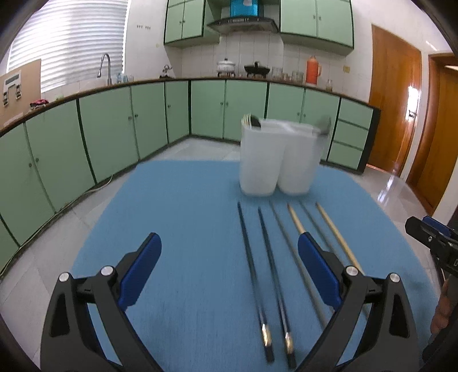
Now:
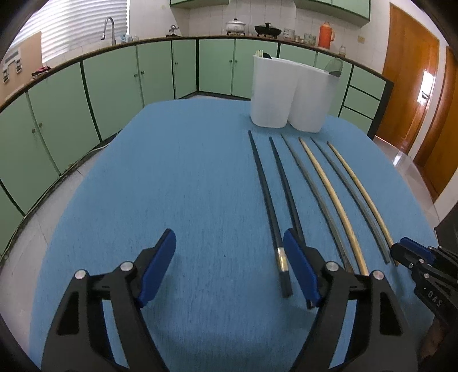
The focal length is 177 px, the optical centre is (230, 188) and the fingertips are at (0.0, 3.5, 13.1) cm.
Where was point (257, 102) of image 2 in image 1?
[246, 171]
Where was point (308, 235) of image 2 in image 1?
[291, 310]
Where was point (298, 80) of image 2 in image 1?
[285, 146]
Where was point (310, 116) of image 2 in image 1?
[298, 180]
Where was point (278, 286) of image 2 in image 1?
[263, 354]
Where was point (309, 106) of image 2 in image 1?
[297, 169]
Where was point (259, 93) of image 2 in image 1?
[247, 163]
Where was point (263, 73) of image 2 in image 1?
[251, 143]
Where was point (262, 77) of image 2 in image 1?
[250, 148]
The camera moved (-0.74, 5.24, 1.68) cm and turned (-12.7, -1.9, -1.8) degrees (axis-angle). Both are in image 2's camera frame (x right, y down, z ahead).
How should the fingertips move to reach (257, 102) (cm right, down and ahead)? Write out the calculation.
In image 1: (246, 171)
Lens distortion: too large to triangulate
Estimated depth: about 26.7 cm
Right of the camera: about 4.6 cm
Down from the camera: about -14.3 cm
Offset = (right, down, depth) - fingertips = (4.6, -14.3, 26.7) - (0.0, 3.5, 13.1) = (4.6, -17.8, 13.6) cm
Between the fingers? no
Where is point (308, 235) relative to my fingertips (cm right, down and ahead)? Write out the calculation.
In image 1: (291, 310)
Lens distortion: too large to triangulate
Estimated depth: about 15.1 cm
Right of the camera: about 7.4 cm
Down from the camera: about 4.5 cm
Offset = (right, down, depth) - fingertips = (7.4, 4.5, 15.1) - (0.0, 3.5, 13.1) = (7.4, 1.0, 2.0) cm
Between the fingers? no
